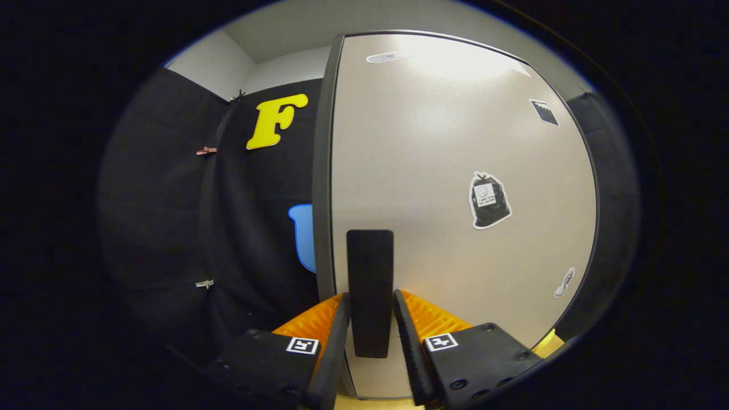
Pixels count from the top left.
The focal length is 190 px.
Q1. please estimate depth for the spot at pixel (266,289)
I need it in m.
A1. It's about 0.576 m away.

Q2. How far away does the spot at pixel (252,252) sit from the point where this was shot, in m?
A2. 0.592 m.

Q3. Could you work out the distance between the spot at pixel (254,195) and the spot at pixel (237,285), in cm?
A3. About 46.0 cm apart.

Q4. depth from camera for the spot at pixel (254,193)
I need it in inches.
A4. 24.6 in or so.

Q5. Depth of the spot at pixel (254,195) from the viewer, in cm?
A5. Close to 62.6 cm.

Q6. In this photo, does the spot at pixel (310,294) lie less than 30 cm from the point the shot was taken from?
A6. no

